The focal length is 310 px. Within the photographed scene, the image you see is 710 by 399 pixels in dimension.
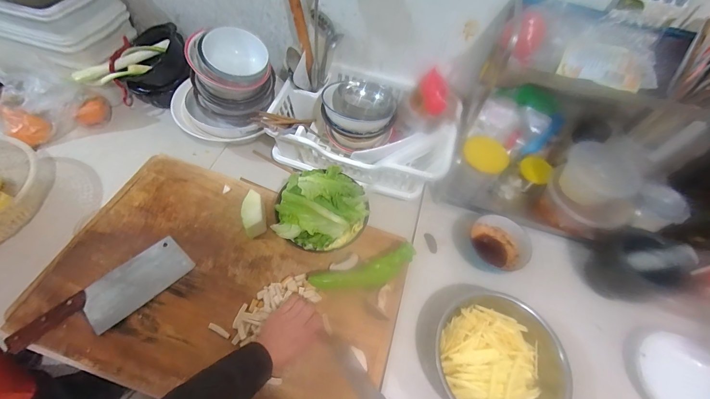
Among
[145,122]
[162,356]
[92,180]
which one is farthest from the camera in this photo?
[145,122]

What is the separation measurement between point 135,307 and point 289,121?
501 mm

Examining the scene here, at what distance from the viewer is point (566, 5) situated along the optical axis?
1.854ft

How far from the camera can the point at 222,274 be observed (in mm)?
647

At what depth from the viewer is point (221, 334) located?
1.915 feet

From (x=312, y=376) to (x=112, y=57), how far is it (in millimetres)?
935

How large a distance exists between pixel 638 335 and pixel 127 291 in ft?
3.484

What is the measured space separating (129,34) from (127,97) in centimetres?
17.6

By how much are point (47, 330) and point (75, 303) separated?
0.058 metres

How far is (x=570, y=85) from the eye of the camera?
27.51 inches

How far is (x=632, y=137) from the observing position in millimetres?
659

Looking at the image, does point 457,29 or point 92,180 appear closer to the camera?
point 457,29

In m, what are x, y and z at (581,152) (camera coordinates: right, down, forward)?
(0.527, -0.110, 0.716)

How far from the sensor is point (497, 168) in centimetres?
67.7

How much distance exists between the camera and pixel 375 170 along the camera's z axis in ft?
2.336

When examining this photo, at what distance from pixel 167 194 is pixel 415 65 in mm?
686

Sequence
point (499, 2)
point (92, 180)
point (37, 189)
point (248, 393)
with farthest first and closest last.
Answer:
point (92, 180) → point (37, 189) → point (499, 2) → point (248, 393)

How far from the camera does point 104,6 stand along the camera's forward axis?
782mm

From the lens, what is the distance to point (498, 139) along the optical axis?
75.0 cm

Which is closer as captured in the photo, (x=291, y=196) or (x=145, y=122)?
(x=291, y=196)

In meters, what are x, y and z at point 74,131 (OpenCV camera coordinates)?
(-0.762, -0.184, 0.837)

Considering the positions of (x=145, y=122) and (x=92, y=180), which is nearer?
(x=92, y=180)

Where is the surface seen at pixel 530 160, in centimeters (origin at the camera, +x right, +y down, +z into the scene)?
(46.3, -10.3, 81.0)
